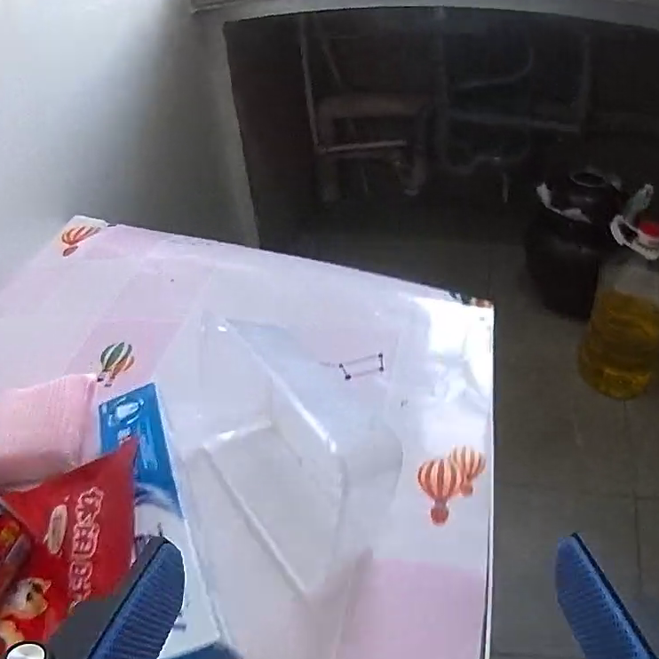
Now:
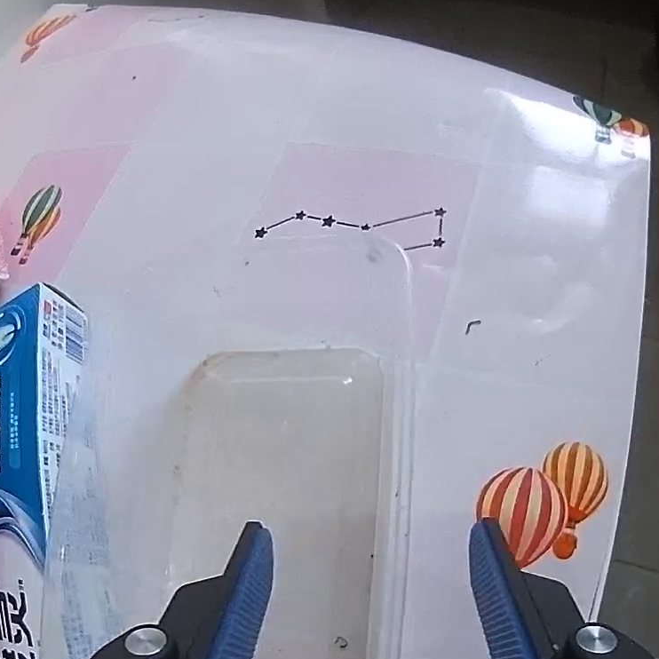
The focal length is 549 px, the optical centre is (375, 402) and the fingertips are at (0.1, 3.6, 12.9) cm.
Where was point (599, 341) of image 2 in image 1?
[469, 404]
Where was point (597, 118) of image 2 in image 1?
[462, 301]
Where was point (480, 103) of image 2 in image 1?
[395, 299]
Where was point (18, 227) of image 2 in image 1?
[97, 365]
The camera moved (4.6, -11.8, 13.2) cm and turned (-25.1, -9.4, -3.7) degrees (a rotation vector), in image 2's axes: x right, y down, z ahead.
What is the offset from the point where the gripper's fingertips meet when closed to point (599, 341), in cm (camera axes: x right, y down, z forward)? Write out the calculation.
Same point in image 1: (469, 404)
Lens distortion: significant, but it mostly cancels in the depth
Corrected for the turn = (469, 404) rotated by (25.1, 9.4, 3.7) degrees = (590, 151)
Shift in y = 151 - 341 = -190 px
Pixels from centre = 151 - 402 = -251 px
Depth = (focal length * move down - pixels from centre * move ahead) / shift = (549 * (-11.8) - (-251) * 13.2) / (-190) = (-6478.2 - (-3313.2)) / (-190) = -3165 / (-190) = 16.7 cm
Right of the camera ≈ 7.3 cm
Down from the camera ≈ -2.0 cm
Offset = (right, down, depth) - fingertips = (7.3, -2.0, 16.7) - (0.1, 3.6, 12.9) = (7.2, -5.6, 3.8) cm
If I closed now, would that point be between the fingertips? no
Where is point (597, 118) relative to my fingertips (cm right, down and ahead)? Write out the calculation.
Same point in image 1: (462, 301)
Lens distortion: too large to triangulate
Depth by eye ≈ 20.6 cm
Right of the camera ≈ 9.9 cm
Down from the camera ≈ -12.6 cm
Offset = (right, down, depth) - fingertips = (9.9, -12.6, 20.6) - (0.1, 3.6, 12.9) = (9.8, -16.2, 7.7) cm
If I closed now, would that point be between the fingertips? no
